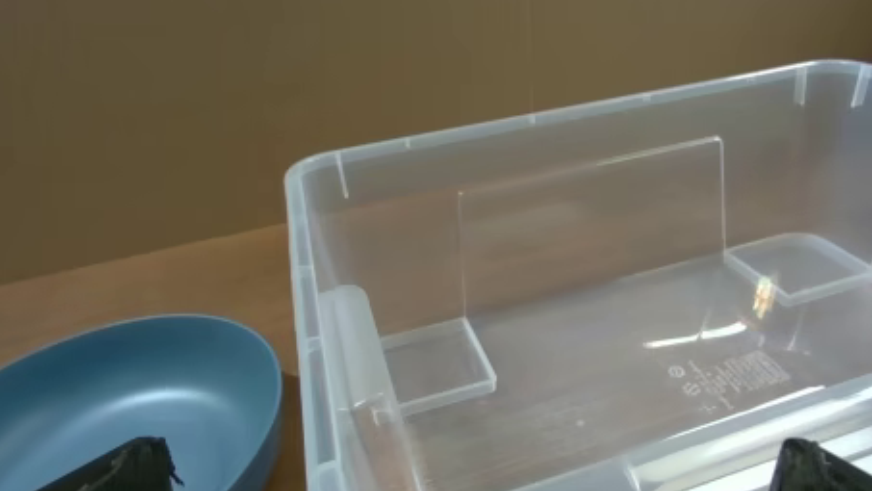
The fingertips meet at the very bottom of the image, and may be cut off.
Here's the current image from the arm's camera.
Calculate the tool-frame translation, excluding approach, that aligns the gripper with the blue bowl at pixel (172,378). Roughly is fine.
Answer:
Go 19 cm to the left and 17 cm down.
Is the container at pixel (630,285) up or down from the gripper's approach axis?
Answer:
The gripper should go down.
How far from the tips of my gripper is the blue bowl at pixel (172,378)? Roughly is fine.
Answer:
Something like 35 cm.
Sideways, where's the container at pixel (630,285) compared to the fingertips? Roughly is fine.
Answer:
Should be 11 cm to the right.
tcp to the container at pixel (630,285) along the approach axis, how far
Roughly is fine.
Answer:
32 cm ahead.
